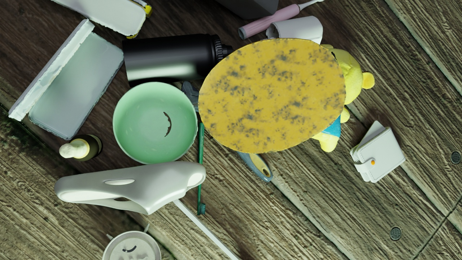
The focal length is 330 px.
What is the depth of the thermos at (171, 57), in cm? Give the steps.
Opposite edges: (124, 63), (233, 50)
Real size across the line of sight ~ 21.1 cm
Size in pixels = sqrt((233 - 124)**2 + (63 - 50)**2) = 110 px
Distance = focal length * real size / size in pixels = 330 * 21.1 / 110 = 63.3 cm
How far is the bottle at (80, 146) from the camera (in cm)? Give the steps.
Opposite edges: (59, 148), (102, 148)
Real size across the line of sight ~ 7.1 cm
Size in pixels = 102 - 59 = 43 px
Distance = focal length * real size / size in pixels = 330 * 7.1 / 43 = 54.5 cm
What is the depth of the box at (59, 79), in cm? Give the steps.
Opposite edges: (93, 24), (16, 120)
Real size across the line of sight ~ 22.4 cm
Size in pixels = sqrt((93 - 16)**2 + (120 - 24)**2) = 123 px
Distance = focal length * real size / size in pixels = 330 * 22.4 / 123 = 60.1 cm
